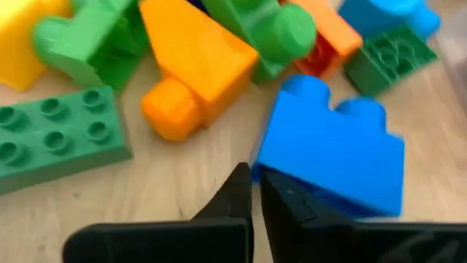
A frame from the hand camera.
From the hand's current position, the green brick at (63, 135) is to the left.
With the gripper as reference, the orange brick at (206, 59) sits to the left.
To face the blue brick at (333, 148) head-on, the hand should translate 3.3 centimetres right and 1.2 centimetres up.
In the pointing direction, the distance still to close between the jaws and the orange brick at (206, 59) is 1.6 centimetres.
